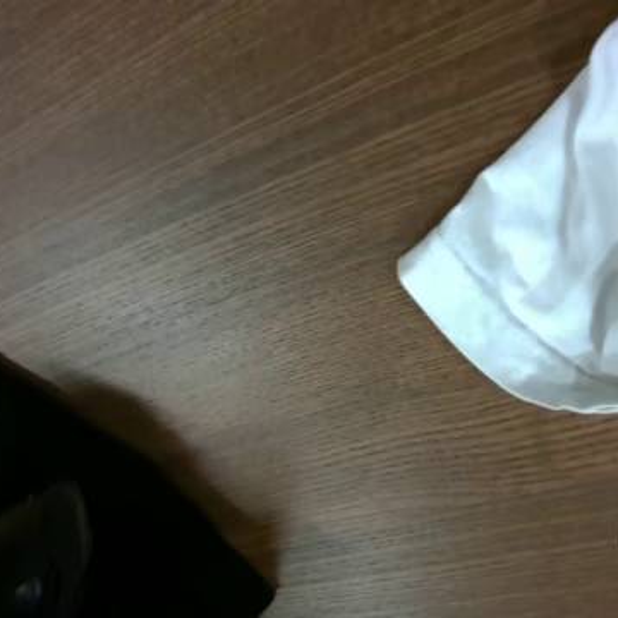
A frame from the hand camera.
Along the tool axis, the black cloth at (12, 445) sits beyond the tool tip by 5.1 inches.
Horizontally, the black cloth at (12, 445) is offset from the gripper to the left.
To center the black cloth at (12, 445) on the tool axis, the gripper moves 6.4 inches to the left and 3.6 inches down.
